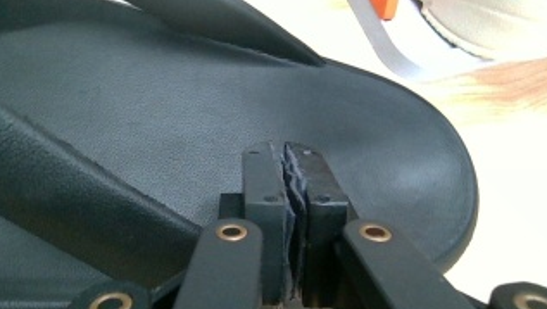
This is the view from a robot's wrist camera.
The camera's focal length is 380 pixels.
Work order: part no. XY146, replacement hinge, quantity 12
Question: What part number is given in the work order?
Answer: The part number is XY146.

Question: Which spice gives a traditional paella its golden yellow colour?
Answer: Saffron

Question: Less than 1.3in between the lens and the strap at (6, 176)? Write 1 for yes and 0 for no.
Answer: 0

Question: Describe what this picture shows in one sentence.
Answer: A dark robot gripper reaches over a black, leather-like item with a rounded end and broad bands, lying on a pale wood-look surface.

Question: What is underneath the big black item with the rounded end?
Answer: A pale wood-look surface

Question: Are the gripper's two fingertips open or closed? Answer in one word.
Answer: Closed

